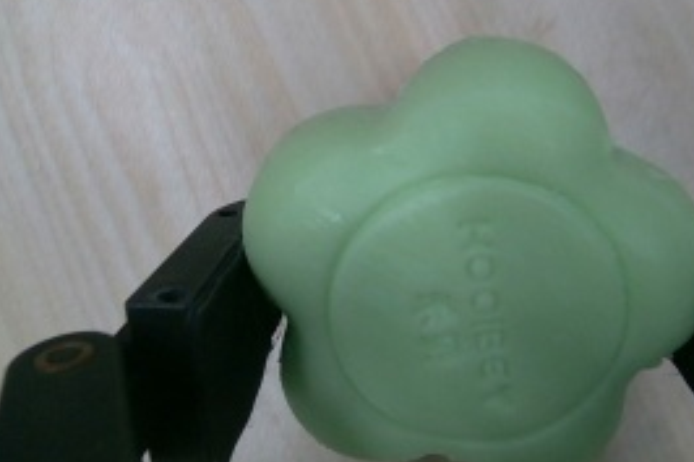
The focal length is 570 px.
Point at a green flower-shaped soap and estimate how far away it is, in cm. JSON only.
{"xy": [483, 257], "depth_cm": 6.8}
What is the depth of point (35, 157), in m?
0.124
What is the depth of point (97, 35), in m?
0.125
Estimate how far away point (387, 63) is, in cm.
12.5
